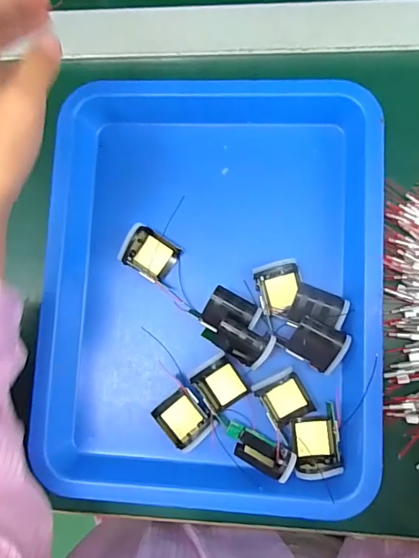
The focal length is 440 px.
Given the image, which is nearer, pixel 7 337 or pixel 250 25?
pixel 7 337

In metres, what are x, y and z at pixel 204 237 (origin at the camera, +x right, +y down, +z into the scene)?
(-0.004, -0.035, 0.379)

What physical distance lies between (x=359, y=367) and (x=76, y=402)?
22.9 centimetres

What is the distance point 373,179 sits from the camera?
33.9cm

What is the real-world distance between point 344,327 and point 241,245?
10.9cm

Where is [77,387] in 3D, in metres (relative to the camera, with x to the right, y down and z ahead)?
(-0.110, 0.091, 0.368)

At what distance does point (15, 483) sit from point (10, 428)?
1.41 inches

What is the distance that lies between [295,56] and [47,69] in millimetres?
231

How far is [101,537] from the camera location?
0.408 metres

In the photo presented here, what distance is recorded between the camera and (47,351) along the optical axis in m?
0.351

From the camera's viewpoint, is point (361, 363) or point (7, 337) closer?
point (7, 337)

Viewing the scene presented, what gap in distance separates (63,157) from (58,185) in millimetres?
23

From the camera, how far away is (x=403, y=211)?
357 mm

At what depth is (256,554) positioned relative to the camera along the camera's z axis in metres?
0.304

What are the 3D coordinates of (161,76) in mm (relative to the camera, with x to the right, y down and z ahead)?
(-42, -180, 391)

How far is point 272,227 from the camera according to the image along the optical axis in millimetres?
380

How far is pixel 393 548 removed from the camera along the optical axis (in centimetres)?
33.0

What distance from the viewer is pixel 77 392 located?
36.8 cm

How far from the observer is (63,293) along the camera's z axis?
36.1cm

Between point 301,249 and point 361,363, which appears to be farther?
point 301,249

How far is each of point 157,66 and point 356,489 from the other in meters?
0.383

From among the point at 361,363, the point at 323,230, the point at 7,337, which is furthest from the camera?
the point at 323,230

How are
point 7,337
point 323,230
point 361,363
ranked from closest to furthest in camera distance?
point 7,337 → point 361,363 → point 323,230
